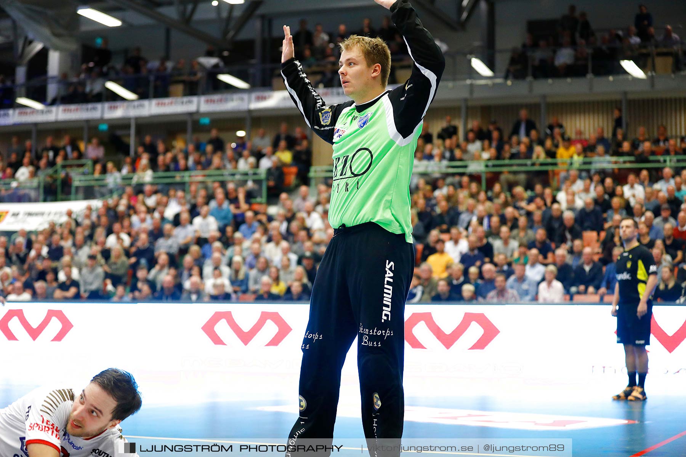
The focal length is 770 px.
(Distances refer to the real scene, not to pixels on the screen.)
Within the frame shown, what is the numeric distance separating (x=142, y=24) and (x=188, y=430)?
83.4 ft

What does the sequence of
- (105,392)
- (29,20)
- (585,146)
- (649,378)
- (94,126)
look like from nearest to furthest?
(105,392) → (649,378) → (585,146) → (29,20) → (94,126)

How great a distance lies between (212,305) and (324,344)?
8.06 m

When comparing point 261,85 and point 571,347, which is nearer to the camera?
point 571,347

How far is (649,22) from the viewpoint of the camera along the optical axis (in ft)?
70.2

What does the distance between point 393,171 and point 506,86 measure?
19820mm

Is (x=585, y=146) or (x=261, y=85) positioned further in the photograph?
(x=261, y=85)

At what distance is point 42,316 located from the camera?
38.9 feet

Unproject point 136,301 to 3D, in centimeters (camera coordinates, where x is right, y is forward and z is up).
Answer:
(-322, 1205, -113)

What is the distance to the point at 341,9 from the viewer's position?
2759 cm

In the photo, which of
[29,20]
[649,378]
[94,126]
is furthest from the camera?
[94,126]

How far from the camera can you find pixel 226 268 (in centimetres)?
1527

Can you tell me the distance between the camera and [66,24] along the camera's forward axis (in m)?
24.7

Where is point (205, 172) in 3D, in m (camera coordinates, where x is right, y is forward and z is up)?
(-3.51, 19.86, 1.43)

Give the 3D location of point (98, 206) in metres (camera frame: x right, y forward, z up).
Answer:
(-6.39, 20.28, 0.56)

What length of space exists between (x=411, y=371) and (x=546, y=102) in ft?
48.6

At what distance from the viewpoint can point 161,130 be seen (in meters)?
29.2

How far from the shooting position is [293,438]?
12.1ft

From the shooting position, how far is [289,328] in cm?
1107

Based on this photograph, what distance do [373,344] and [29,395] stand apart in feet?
5.38

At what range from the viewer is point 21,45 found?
3075 centimetres

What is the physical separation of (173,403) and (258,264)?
272 inches

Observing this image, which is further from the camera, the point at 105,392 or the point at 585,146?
the point at 585,146
